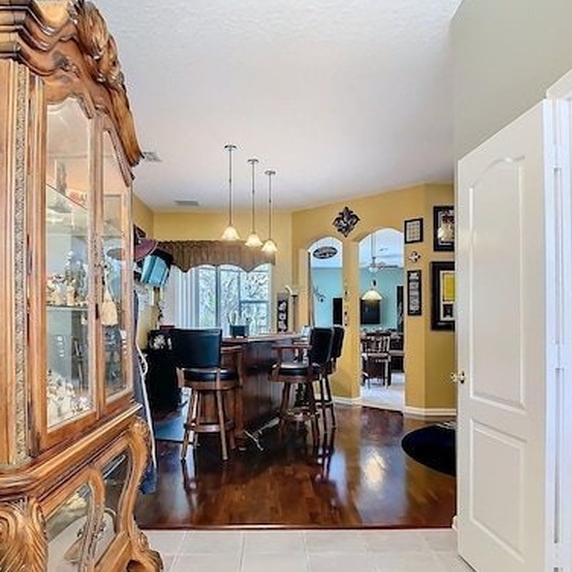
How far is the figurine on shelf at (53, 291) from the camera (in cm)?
137.1
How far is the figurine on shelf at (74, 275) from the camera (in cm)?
152.8
